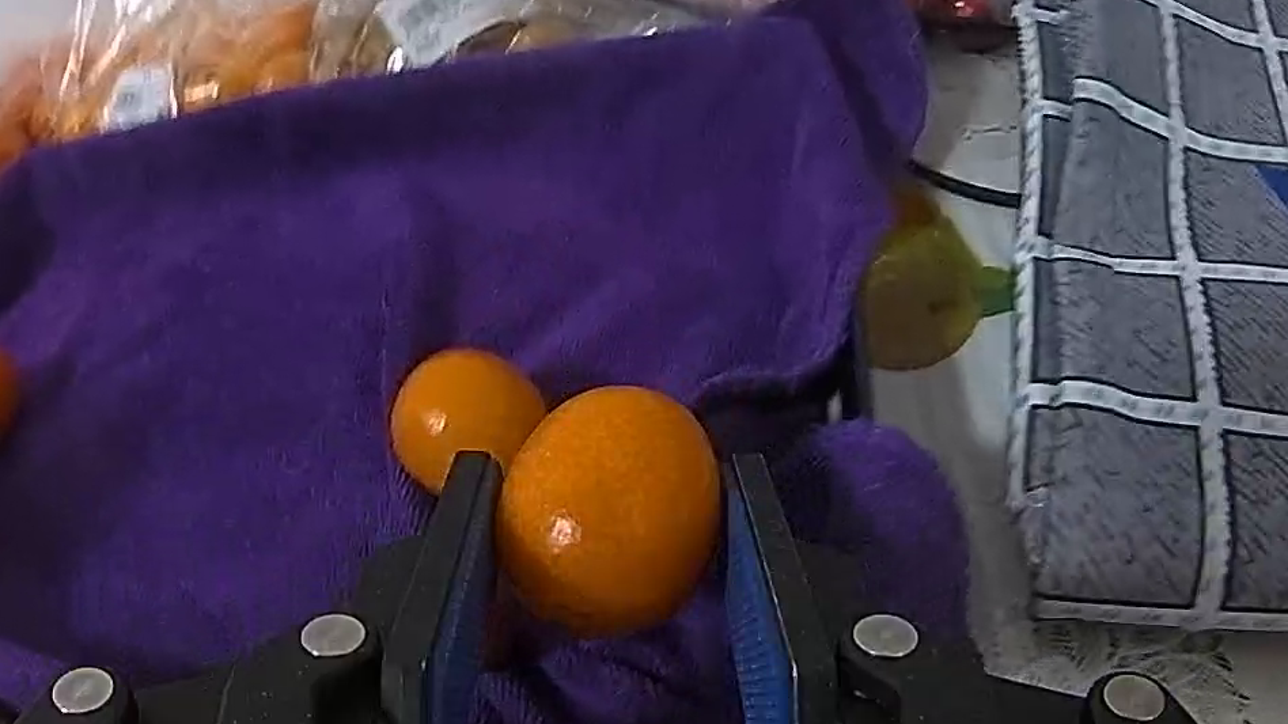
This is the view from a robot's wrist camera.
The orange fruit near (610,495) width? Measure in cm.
About 2.9 centimetres, judging by the image.
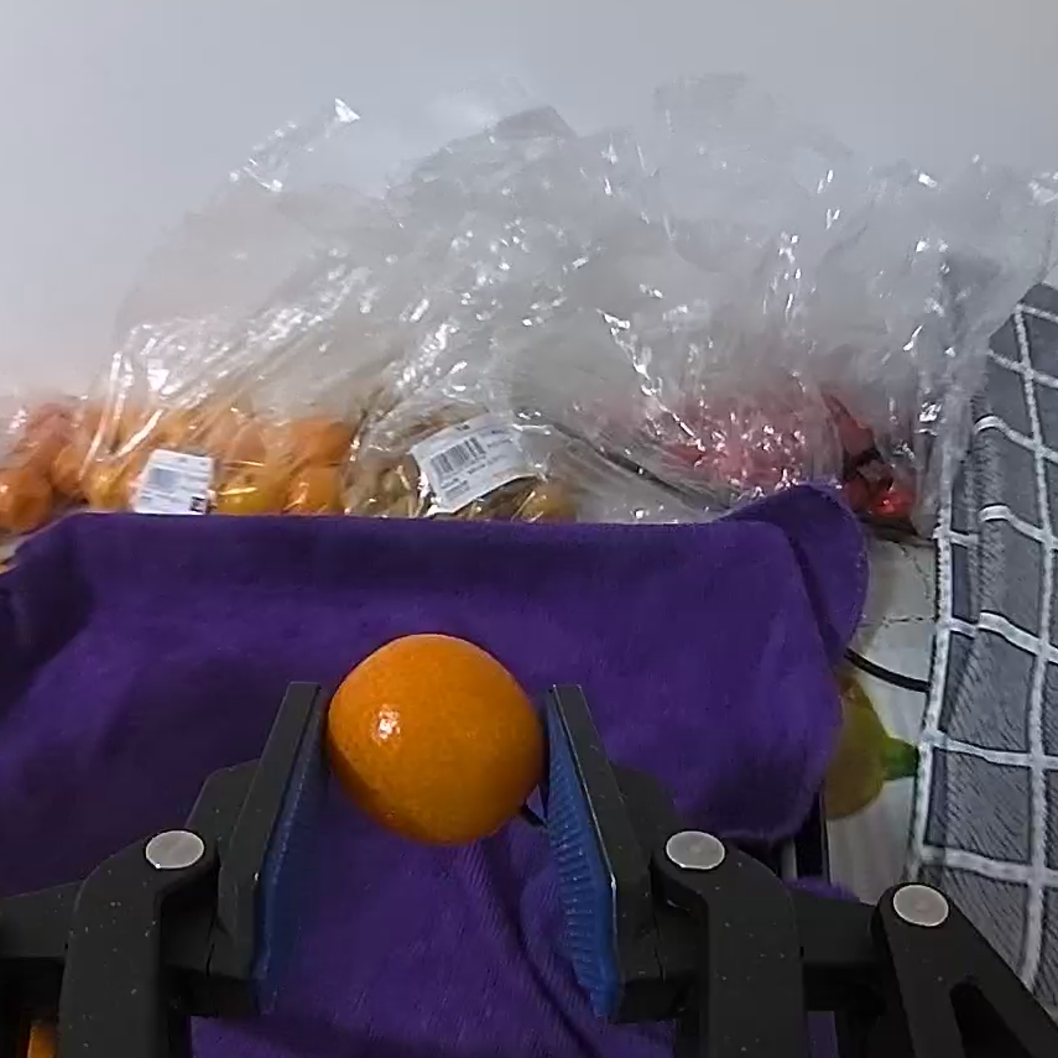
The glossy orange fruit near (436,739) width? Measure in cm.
About 3.3 centimetres, judging by the image.
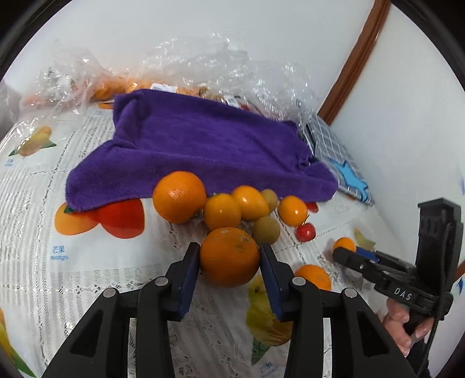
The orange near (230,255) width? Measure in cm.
About 3.7 centimetres, judging by the image.
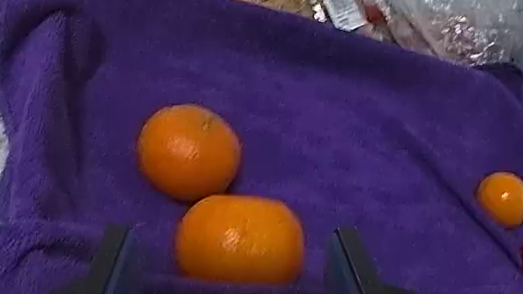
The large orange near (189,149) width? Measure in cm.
About 4.1 centimetres, judging by the image.
